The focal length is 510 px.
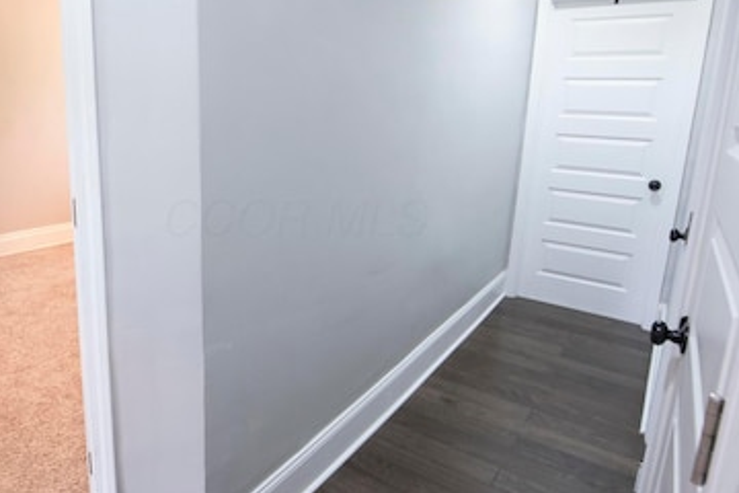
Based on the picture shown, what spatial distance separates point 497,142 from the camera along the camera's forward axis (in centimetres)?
325

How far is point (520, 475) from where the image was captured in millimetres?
2107

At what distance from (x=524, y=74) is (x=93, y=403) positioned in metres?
3.22

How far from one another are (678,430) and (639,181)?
2.81 metres

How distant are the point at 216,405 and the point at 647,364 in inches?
101

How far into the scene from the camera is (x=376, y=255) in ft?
6.77

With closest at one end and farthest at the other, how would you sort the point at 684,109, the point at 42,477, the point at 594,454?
the point at 42,477, the point at 594,454, the point at 684,109

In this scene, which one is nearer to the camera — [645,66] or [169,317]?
[169,317]

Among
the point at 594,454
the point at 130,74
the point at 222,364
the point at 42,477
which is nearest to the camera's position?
the point at 130,74

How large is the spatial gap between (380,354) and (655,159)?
7.52ft

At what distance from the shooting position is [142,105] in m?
1.09

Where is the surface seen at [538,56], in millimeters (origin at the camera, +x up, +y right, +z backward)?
(1273, 1082, -3523)

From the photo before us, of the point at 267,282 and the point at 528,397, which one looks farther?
the point at 528,397

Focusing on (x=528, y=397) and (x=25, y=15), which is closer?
(x=528, y=397)

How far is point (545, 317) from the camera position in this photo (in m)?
3.63

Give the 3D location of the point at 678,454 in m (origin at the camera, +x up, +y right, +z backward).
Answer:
(-0.34, 0.49, -0.94)

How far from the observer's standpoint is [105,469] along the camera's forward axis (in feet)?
4.19

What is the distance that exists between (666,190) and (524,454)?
205 centimetres

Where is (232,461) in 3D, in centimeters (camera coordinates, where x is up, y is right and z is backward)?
(-62, -41, -148)

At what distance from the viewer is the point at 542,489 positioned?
6.73ft

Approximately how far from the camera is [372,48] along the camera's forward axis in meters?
1.75

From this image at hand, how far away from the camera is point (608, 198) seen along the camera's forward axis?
360 centimetres

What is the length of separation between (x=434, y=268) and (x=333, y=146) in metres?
1.15
